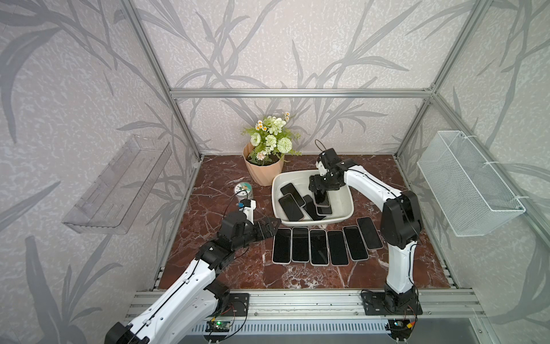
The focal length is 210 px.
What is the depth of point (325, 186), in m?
0.84
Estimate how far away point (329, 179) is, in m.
0.79
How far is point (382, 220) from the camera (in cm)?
55.8
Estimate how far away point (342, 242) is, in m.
0.89
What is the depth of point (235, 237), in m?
0.61
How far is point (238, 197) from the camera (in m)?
0.97
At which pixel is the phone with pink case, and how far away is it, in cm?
(282, 238), 90.1 cm
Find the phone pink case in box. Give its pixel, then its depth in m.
(338, 256), 0.854 m
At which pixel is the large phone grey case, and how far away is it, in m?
(354, 240), 0.896 m
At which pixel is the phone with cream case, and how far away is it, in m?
(318, 242), 0.886 m
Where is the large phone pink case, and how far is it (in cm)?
(292, 212), 96.6 cm
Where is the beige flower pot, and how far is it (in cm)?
(267, 175), 98.8 cm
